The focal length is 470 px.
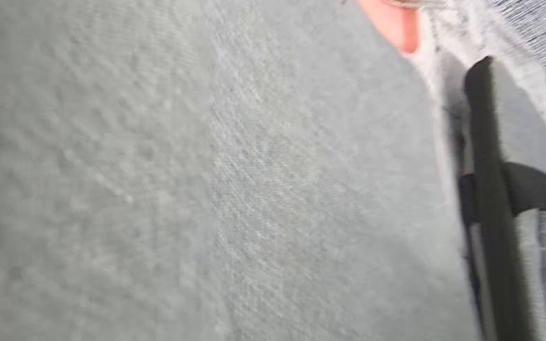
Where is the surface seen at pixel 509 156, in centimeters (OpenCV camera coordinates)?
(14.9, -0.9, 37.2)

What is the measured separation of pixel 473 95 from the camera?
39.6 centimetres

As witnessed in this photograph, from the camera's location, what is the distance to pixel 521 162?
38.1 centimetres

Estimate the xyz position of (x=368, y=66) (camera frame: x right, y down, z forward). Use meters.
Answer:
(0.040, -0.045, 0.237)

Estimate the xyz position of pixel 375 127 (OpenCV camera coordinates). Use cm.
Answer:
(4.0, -1.7, 21.9)

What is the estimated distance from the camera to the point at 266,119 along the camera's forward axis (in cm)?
15.1

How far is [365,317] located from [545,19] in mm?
647

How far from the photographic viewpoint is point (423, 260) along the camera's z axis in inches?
8.94

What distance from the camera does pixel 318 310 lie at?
0.483 ft

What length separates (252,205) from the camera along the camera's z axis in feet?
0.44

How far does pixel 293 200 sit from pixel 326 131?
38mm

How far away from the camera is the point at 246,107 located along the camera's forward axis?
5.69 inches

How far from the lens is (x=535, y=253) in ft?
1.12

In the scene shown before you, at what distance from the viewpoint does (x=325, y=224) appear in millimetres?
162
